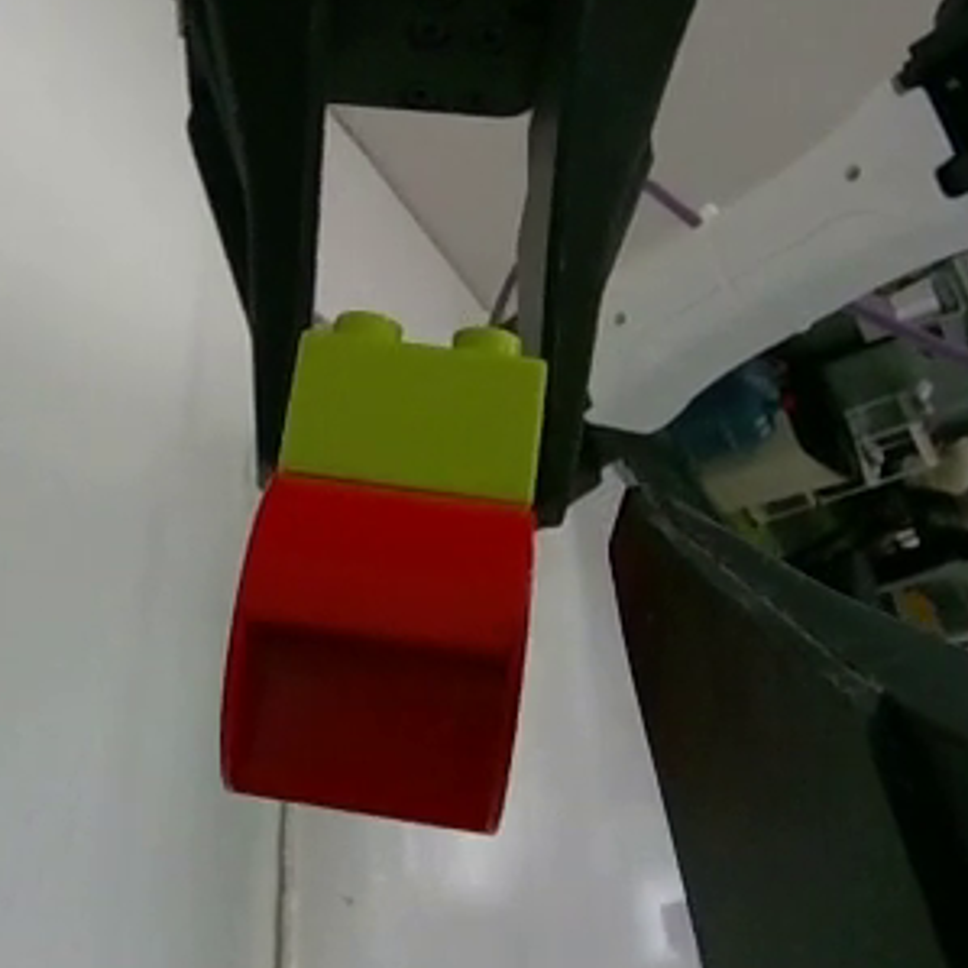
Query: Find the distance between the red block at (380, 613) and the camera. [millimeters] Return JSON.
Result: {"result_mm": 137}
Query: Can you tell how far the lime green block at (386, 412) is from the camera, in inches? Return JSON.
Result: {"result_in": 6}
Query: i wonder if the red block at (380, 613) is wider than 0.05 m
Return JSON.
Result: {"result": false}
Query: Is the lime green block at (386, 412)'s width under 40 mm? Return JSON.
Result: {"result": true}
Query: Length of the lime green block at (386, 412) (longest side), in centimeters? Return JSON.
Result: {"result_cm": 3}
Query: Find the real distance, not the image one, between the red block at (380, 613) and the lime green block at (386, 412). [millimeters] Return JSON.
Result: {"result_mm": 32}
